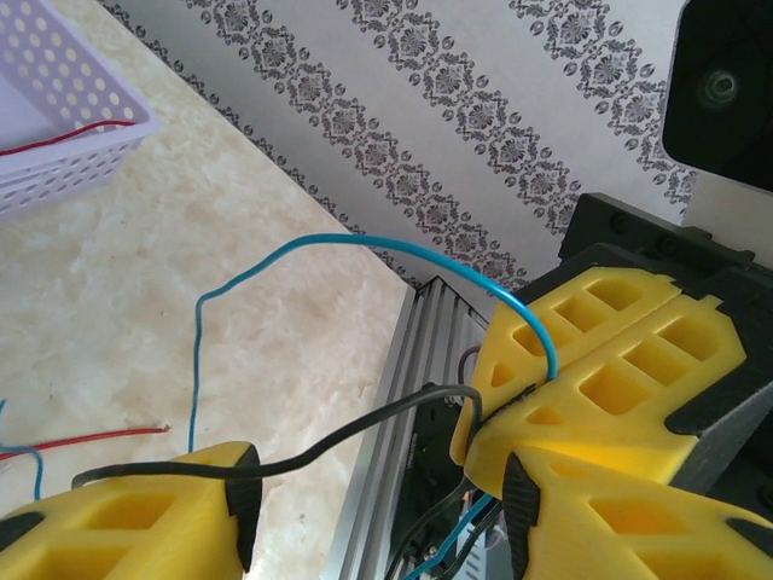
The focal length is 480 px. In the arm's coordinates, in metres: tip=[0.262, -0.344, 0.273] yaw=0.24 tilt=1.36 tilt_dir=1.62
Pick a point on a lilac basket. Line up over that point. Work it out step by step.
Lilac basket: at (60, 87)
Spot straight below the gripper: below the image
Gap right in the image ≈ -0.167 m
Gap up in the image ≈ 0.344 m
Image right, in the arm's axes = (cos(yaw), sin(yaw)) = (cos(0.24), sin(0.24)) = (0.971, 0.238)
Image up, in the arm's axes = (-sin(yaw), cos(yaw)) = (-0.238, 0.971)
Move = gap right × image right + gap up × image up = -0.167 × (0.971, 0.238) + 0.344 × (-0.238, 0.971) = (-0.244, 0.294) m
Goal = tip + move = (0.262, -0.344) + (-0.244, 0.294) = (0.018, -0.050) m
Length of the move = √((-0.244)² + 0.294²) = 0.382 m
Lined up already (within 0.02 m)? 0.382 ≥ 0.02, so no
